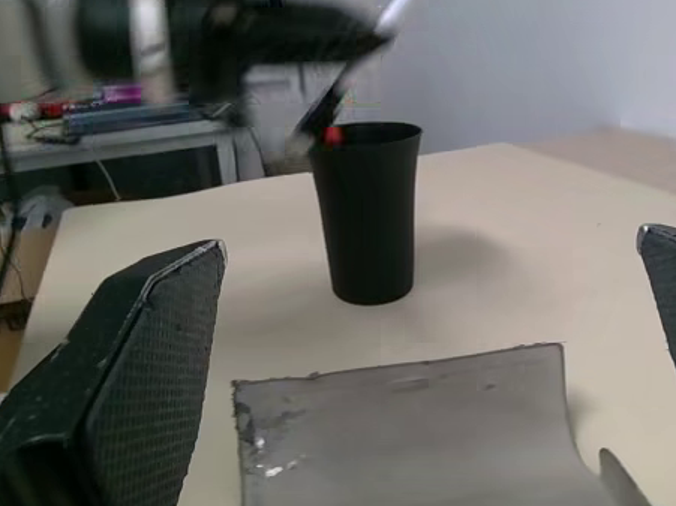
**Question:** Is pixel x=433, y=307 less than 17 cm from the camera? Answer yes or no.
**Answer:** No

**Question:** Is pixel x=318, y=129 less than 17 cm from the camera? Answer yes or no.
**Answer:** No

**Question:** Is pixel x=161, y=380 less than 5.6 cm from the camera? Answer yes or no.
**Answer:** No

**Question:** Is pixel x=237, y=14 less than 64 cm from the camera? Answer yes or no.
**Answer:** Yes

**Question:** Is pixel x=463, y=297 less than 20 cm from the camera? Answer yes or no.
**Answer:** No

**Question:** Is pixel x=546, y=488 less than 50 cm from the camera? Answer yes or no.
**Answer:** Yes

